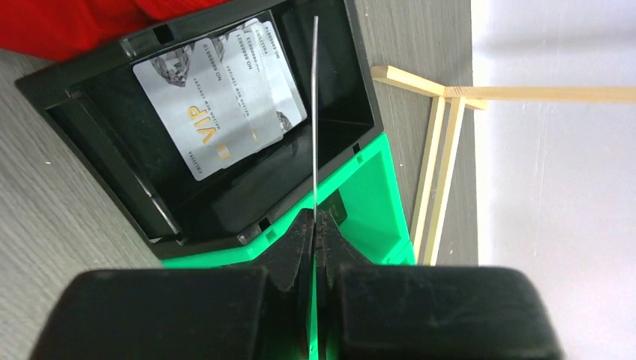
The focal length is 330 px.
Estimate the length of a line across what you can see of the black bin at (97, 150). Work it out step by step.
Real size ≈ 18.3 cm
Opposite edges: (92, 173), (370, 74)
Size in pixels = √((370 - 92)² + (173 - 74)²) = 295 px
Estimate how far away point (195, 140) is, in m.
0.222
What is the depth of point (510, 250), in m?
0.645
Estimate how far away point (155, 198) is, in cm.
17.8
